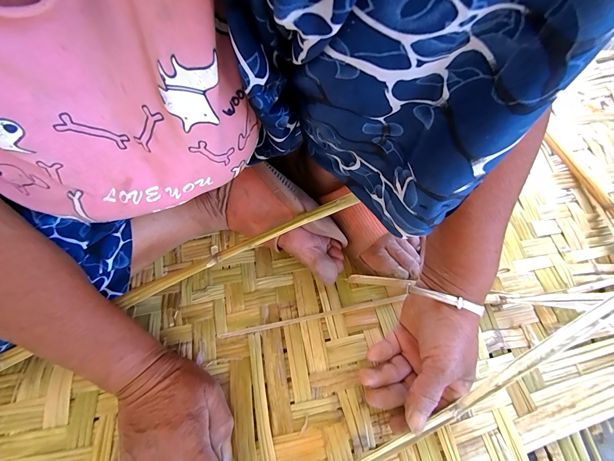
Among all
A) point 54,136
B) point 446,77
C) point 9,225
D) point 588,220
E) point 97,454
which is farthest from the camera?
point 588,220

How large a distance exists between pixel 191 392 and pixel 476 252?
0.899ft

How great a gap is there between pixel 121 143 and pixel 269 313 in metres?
0.218

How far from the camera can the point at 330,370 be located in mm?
301

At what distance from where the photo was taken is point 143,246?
1.094 feet

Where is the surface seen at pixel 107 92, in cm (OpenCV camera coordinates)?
(-11.5, -7.9, 17.0)

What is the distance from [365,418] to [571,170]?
0.416m

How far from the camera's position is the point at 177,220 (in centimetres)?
34.4

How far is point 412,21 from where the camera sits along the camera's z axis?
85 millimetres

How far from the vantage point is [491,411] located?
28.9cm

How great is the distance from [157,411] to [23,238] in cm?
17.9

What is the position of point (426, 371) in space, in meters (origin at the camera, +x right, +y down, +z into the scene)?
(0.100, 0.118, 0.246)

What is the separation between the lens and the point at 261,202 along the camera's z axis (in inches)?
12.95

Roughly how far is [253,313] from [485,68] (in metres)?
0.303

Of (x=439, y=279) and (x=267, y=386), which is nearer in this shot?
(x=439, y=279)

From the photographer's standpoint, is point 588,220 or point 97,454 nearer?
point 97,454

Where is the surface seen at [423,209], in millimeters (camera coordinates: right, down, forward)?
(66, -12, 167)

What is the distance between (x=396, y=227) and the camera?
0.650 feet

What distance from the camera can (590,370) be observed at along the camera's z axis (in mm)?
310

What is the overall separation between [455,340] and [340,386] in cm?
12.2

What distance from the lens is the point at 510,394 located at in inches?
11.68

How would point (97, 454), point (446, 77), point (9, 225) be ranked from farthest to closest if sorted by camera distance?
point (97, 454), point (9, 225), point (446, 77)

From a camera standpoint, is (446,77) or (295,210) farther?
(295,210)
